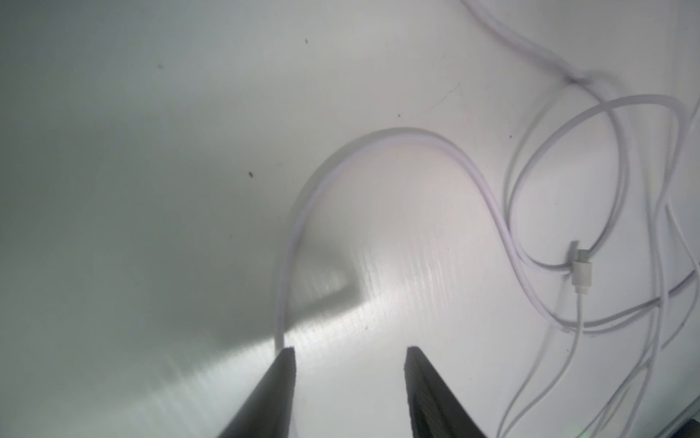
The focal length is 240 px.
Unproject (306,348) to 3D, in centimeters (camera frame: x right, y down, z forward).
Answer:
(-1.9, 5.4, 10.9)

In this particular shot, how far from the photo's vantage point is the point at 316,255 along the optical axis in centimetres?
10.3

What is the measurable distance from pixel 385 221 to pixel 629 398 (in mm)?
286

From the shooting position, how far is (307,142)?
0.309ft

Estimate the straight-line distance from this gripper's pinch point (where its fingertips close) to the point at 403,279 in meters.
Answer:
0.041

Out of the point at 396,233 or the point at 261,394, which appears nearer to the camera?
the point at 261,394

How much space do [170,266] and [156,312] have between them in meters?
0.017

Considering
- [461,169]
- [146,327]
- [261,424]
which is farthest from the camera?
[461,169]

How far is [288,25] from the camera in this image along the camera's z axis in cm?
8.5

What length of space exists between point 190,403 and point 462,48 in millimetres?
179

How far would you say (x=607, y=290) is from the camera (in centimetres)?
17.1

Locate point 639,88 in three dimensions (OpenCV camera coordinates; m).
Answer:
(0.172, -0.071, 0.145)

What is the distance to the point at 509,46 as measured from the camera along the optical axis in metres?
0.113

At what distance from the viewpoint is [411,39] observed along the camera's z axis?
9.9cm

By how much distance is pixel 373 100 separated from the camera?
99 mm

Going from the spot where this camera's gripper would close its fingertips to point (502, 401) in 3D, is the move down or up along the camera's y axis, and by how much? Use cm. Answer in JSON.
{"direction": "down", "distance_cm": 6.0}

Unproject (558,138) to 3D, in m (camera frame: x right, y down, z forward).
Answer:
(0.114, -0.040, 0.133)

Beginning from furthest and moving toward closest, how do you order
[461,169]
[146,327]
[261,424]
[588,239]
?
1. [588,239]
2. [461,169]
3. [146,327]
4. [261,424]

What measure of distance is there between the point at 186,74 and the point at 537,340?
224mm

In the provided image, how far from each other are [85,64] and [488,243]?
0.172 meters

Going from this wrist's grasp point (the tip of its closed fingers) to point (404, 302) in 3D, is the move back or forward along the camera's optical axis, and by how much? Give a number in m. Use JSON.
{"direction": "forward", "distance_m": 0.025}

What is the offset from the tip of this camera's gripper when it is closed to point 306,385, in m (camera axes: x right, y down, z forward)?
(-0.020, 0.022, 0.017)

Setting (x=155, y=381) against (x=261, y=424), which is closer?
(x=261, y=424)

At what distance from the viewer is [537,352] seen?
0.159m

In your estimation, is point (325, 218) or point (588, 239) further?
point (588, 239)

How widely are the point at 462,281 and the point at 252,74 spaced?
130 mm

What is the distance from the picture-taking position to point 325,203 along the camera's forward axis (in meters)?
0.100
